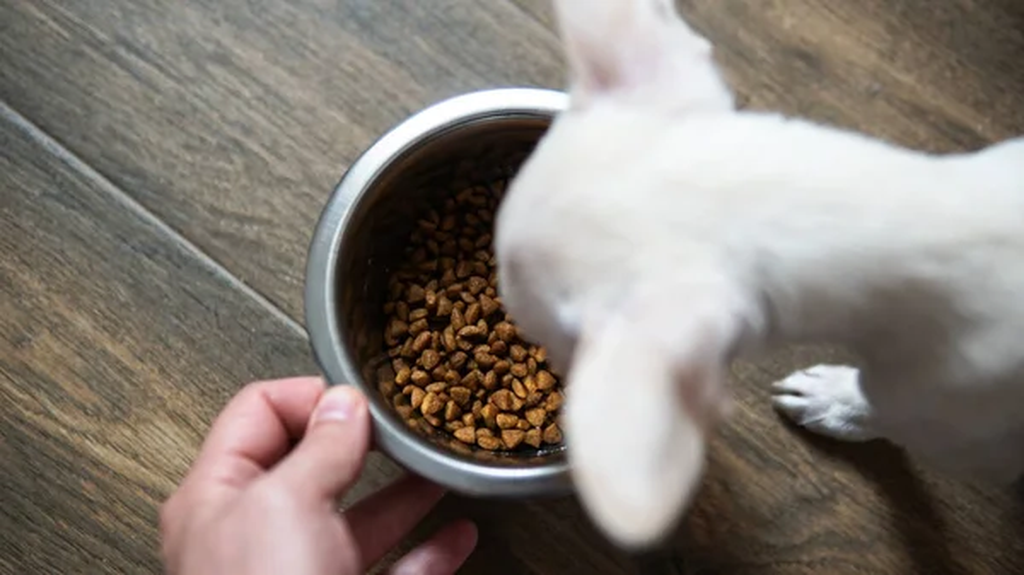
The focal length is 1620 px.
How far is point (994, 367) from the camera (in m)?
0.51
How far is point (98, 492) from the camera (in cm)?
69.4
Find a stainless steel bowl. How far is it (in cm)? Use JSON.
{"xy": [378, 249], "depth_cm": 64.4}
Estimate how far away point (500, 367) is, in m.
0.65
